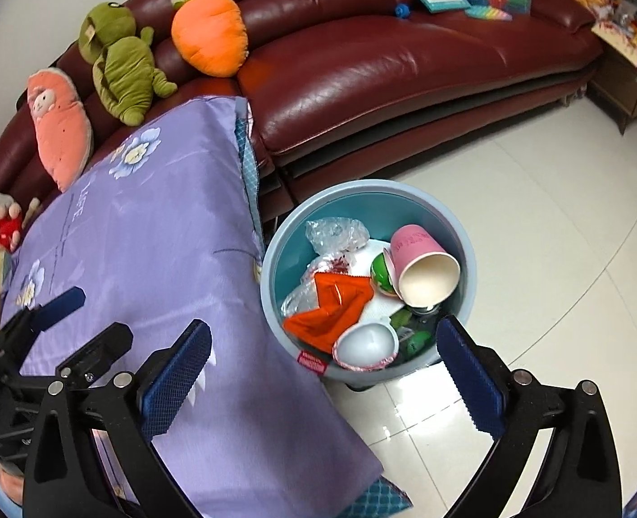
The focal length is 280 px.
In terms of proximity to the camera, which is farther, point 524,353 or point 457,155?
point 457,155

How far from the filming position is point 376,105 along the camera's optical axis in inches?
20.88

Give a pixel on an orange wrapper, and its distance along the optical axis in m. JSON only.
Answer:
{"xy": [333, 309], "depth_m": 0.274}

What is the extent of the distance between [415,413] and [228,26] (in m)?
1.195

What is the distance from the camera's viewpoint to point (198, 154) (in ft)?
1.172

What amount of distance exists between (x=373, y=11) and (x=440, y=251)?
106.9cm

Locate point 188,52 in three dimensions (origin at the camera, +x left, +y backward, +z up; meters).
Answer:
(0.418, -0.616, 0.641)

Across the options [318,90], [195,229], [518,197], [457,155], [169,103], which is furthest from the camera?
[457,155]

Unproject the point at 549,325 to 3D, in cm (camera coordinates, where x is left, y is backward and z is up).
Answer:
(-62.0, -53.7, -19.1)

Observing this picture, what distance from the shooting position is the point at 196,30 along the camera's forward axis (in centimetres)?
57.3

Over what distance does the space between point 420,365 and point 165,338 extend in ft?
0.791

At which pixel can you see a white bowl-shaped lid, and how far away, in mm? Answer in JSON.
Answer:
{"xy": [366, 343], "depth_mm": 293}

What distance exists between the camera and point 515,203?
2.340ft

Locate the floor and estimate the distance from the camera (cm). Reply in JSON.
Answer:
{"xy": [531, 232], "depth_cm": 66.0}

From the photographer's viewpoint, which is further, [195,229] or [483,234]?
[483,234]

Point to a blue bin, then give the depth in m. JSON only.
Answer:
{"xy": [283, 241], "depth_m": 0.331}

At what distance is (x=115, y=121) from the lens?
722 mm

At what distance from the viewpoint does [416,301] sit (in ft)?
0.973

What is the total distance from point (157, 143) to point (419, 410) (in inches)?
31.52

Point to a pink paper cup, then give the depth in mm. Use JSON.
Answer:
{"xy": [423, 264], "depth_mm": 280}

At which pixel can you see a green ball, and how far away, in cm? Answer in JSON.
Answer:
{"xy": [381, 275], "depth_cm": 27.3}

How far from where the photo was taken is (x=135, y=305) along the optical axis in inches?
10.19

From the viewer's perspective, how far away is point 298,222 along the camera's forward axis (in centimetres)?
33.9
